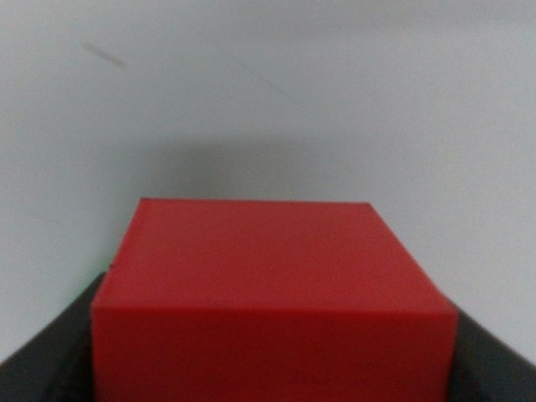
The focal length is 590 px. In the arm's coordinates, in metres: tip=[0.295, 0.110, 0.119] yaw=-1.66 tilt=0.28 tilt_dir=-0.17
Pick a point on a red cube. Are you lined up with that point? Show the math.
Red cube: pixel (272, 298)
Going straight down, the gripper lands at: (250, 329)
Gap right in the image ≈ 0.001 m
Gap up in the image ≈ 0.015 m
Image right, in the arm's axes = (cos(yaw), sin(yaw)) = (cos(-1.66), sin(-1.66)) = (-0.089, -0.996)
Image up, in the arm's axes = (-sin(yaw), cos(yaw)) = (0.996, -0.089)
Move = gap right * image right + gap up * image up = 0.001 * (-0.089, -0.996) + 0.015 * (0.996, -0.089) = (0.015, -0.002) m
Goal = tip + move = (0.295, 0.110) + (0.015, -0.002) = (0.310, 0.108) m
Distance to move = sqrt(0.015^2 + (-0.002)^2) = 0.015 m
Lined up (within 0.02 m)? 0.015 < 0.02, so yes
